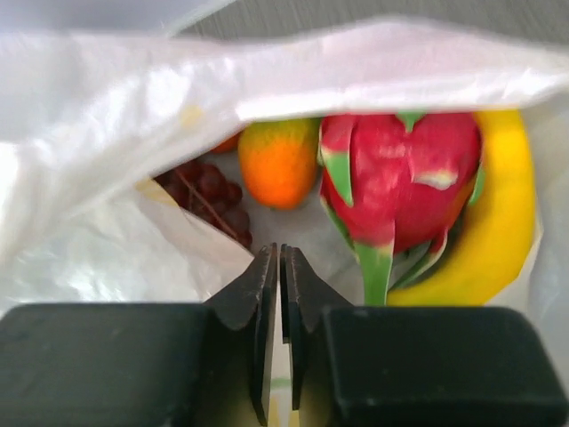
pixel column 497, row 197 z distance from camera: 19.1 centimeters
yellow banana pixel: column 502, row 221
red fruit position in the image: column 400, row 178
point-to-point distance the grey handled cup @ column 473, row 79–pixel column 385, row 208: not visible
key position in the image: no key visible
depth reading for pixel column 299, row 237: 27.5 centimeters
